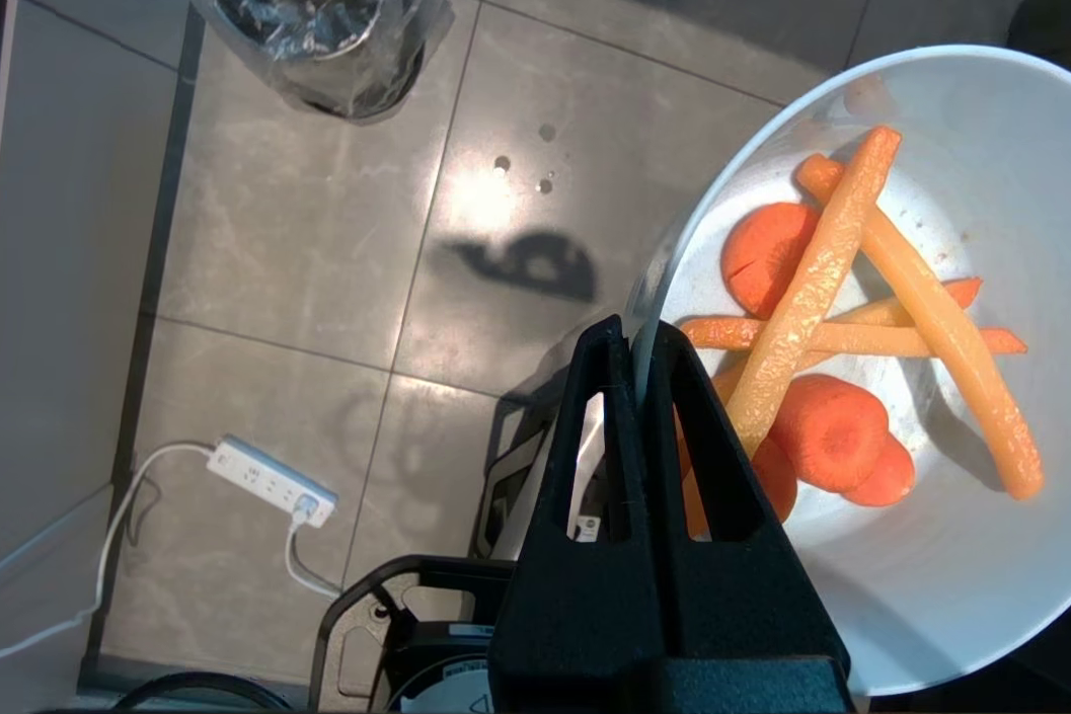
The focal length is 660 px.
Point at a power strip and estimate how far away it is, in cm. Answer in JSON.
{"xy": [238, 462], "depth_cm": 105.6}
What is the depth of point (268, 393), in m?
1.07
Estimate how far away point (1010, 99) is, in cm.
12.3
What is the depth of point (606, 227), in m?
1.08
